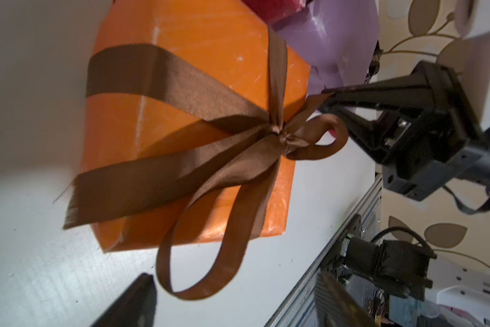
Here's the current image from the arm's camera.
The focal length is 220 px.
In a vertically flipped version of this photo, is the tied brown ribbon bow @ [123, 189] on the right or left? left
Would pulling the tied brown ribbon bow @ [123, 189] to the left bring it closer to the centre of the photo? no
